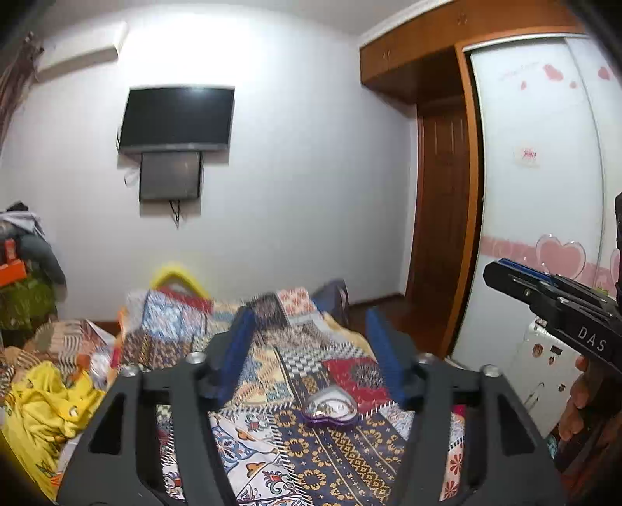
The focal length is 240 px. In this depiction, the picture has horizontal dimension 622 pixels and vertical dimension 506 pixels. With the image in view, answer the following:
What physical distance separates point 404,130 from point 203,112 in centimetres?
181.7

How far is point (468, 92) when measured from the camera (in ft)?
2.874

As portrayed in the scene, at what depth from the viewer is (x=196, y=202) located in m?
1.356

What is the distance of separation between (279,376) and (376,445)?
262 millimetres

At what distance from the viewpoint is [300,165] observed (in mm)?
1619

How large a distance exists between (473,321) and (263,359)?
1158mm

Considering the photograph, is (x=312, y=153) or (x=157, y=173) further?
(x=312, y=153)

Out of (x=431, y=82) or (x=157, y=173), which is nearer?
(x=157, y=173)

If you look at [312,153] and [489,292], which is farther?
[312,153]

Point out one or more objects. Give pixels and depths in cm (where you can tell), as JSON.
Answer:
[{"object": "dark television", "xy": [177, 117], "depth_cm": 111.1}, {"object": "wooden wardrobe", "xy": [427, 51]}, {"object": "pale wall", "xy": [311, 156], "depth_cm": 164.1}, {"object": "patchwork bedspread", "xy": [330, 460]}, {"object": "smaller dark panel", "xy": [169, 175], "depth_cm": 118.1}]

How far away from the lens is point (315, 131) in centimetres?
161.5

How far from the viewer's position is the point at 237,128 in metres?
1.366

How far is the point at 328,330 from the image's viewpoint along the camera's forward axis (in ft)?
2.718

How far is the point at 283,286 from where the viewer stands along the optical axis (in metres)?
1.755

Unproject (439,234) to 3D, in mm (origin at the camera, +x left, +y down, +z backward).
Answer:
(-1130, -146, -1895)

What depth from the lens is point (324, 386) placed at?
446mm

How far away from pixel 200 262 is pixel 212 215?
0.319 metres

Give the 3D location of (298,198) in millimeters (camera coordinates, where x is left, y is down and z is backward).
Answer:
(93, -373, -1665)
